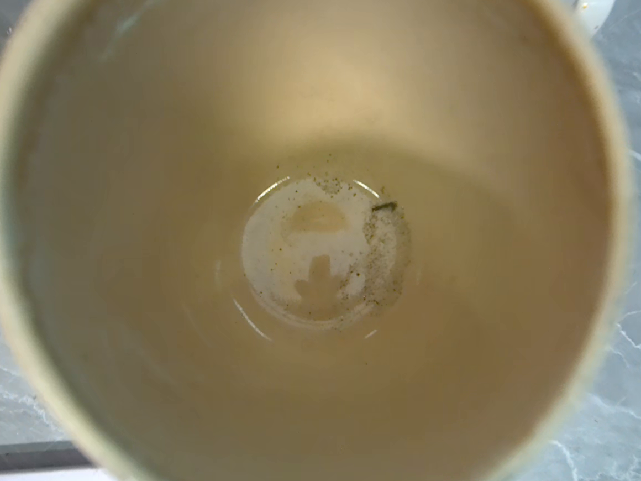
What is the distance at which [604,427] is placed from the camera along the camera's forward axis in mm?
228

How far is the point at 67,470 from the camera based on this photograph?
0.728ft

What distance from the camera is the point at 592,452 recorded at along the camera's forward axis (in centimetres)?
22.6

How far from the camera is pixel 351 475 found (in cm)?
5.4

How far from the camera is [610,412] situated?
23.0cm

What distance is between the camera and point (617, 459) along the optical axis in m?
0.225

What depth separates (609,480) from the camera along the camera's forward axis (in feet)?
0.732

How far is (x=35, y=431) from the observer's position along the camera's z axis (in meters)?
0.229

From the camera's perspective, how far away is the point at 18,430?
229 millimetres
